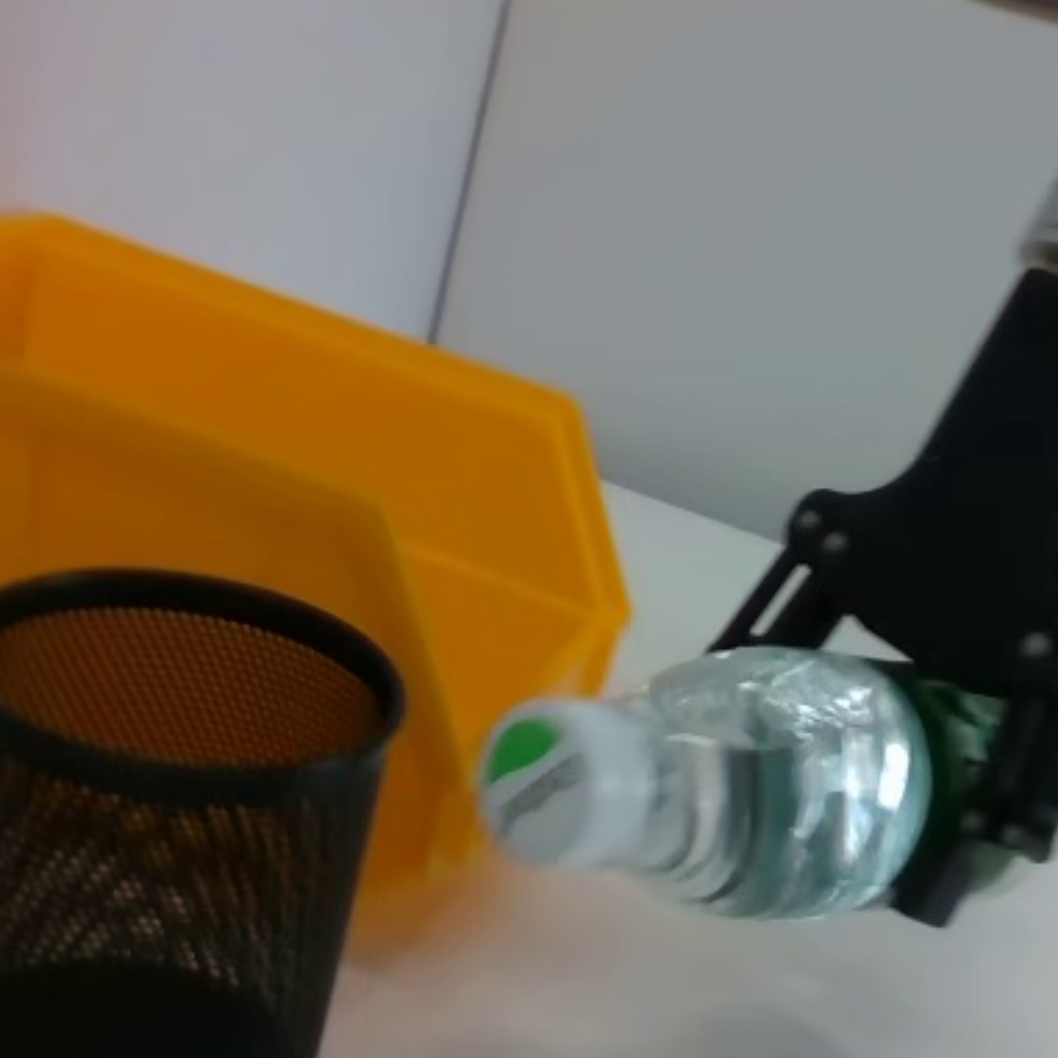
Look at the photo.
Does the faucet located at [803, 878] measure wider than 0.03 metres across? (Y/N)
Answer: No faucet visible
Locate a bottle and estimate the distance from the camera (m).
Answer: [723, 778], 0.342 metres
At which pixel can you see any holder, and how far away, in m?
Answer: [126, 931], 0.304 metres
